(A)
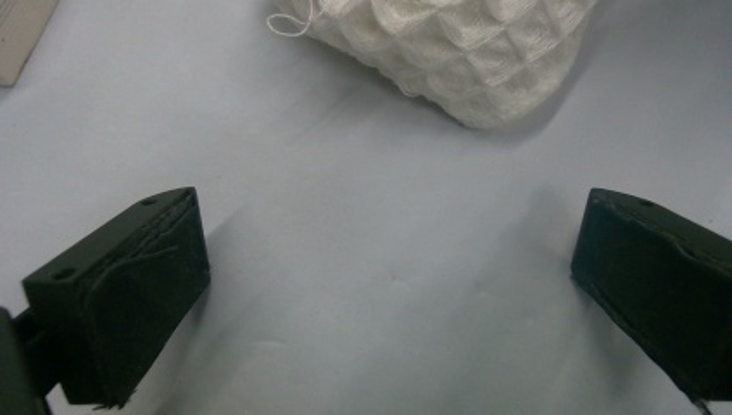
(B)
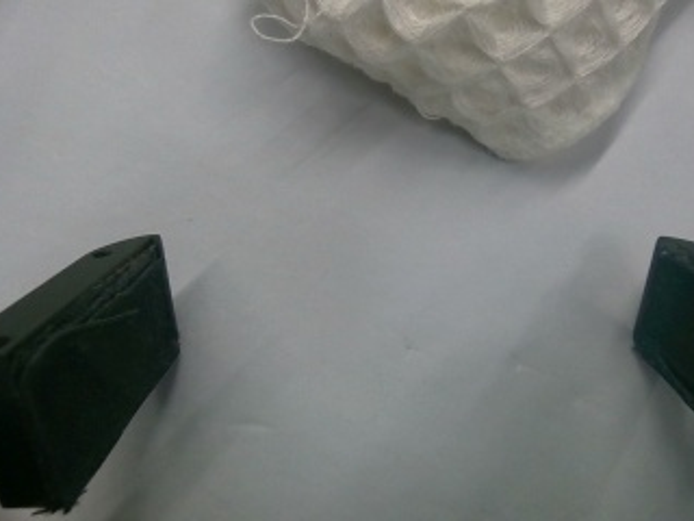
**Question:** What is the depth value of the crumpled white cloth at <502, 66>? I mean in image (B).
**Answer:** 3.6 inches

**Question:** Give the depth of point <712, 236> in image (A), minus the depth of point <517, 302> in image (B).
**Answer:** -1.4 inches

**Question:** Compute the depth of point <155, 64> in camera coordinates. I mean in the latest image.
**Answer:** 5.0 inches

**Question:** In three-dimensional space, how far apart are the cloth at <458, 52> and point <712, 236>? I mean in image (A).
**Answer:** 2.5 inches

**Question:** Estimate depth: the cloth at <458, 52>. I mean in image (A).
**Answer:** 3.6 inches

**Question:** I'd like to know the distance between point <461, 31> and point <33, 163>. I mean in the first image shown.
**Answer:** 4.9 inches

